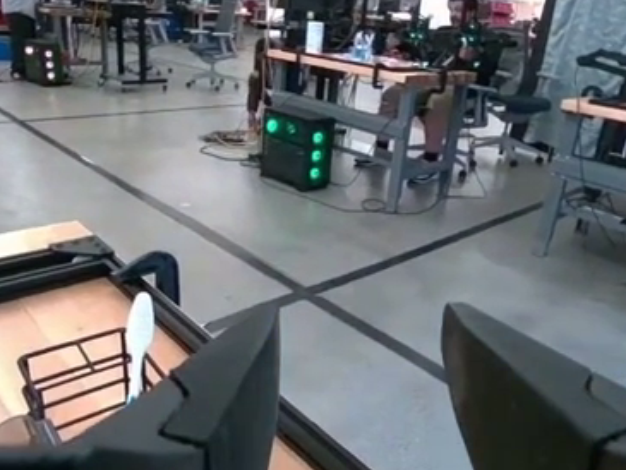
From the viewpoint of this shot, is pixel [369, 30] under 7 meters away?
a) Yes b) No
a)
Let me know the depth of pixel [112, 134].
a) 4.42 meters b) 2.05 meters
a)
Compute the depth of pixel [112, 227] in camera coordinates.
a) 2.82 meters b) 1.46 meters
a)
